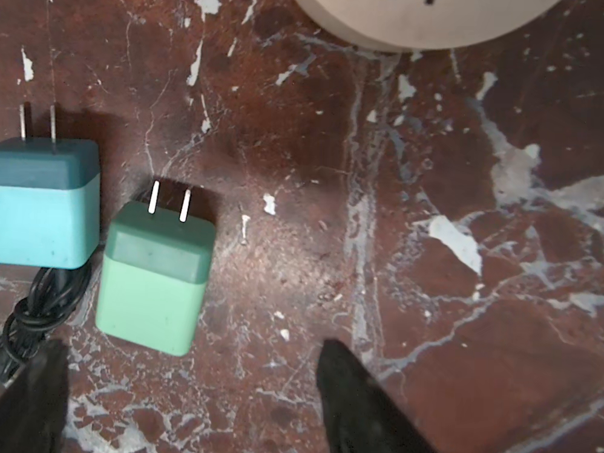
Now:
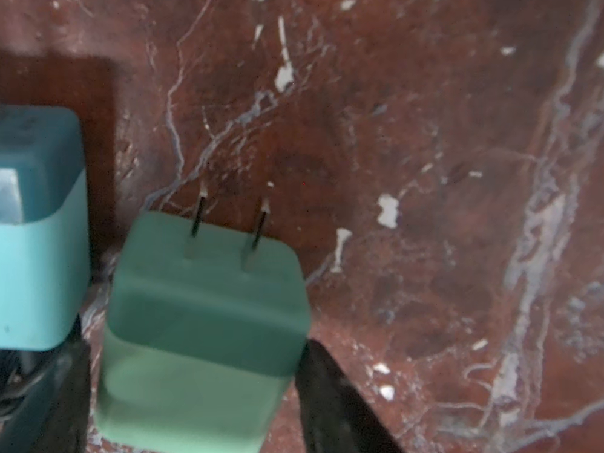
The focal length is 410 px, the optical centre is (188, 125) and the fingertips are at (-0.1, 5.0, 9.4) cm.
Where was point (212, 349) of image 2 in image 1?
[160, 266]
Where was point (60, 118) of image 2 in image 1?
[88, 143]
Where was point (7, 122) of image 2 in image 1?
[62, 143]
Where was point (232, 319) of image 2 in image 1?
[169, 248]
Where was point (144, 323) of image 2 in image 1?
[126, 252]
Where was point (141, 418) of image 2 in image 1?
[121, 315]
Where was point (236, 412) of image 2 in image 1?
[174, 309]
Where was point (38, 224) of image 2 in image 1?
[75, 191]
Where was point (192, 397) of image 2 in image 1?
[150, 299]
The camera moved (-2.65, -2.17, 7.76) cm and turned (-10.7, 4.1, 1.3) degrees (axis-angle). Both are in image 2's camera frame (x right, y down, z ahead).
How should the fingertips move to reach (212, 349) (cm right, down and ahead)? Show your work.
Same point in image 1: (160, 266)
Lens distortion: small
With the camera's turn undone = (160, 266) rotated by (10.7, -4.1, -1.3) degrees = (134, 186)
Parallax in y = 186 - 349 = -163 px
Pixels from centre = 186 - 125 = 61 px
Depth = (focal length × move down - pixels from centre × move ahead) / parallax = (410 × (-2.17) - 61 × 7.76) / (-163) = (-889.7 - 473.36) / (-163) = -1363.06 / (-163) = 8.4 cm
Right of the camera ≈ 0.5 cm
Down from the camera ≈ 4.3 cm
Offset = (right, down, depth) - fingertips = (0.5, 4.3, 8.4) - (-0.1, 5.0, 9.4) = (0.6, -0.7, -1.0) cm
Between the fingers? maybe
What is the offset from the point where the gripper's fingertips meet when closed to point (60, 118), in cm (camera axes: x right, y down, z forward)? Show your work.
Same point in image 1: (88, 143)
Lens distortion: small
With the camera's turn undone = (88, 143) rotated by (10.7, -4.1, -1.3) degrees = (55, 68)
Parallax in y = 68 - 118 = -50 px
Pixels from centre = 68 - 125 = -57 px
Depth = (focal length × move down - pixels from centre × move ahead) / parallax = (410 × (-2.17) - (-57) × 7.76) / (-50) = (-889.7 - (-442.32)) / (-50) = -447.38 / (-50) = 8.9 cm
Right of the camera = (x - centre x) × depth / focal length = (60 - 188) × 8.9 / 410 = -2.8 cm
Down from the camera = (y - centre y) × depth / focal length = (118 - 125) × 8.9 / 410 = -0.2 cm
Offset = (right, down, depth) - fingertips = (-2.8, -0.2, 8.9) - (-0.1, 5.0, 9.4) = (-2.7, -5.2, -0.5) cm
Between the fingers? no
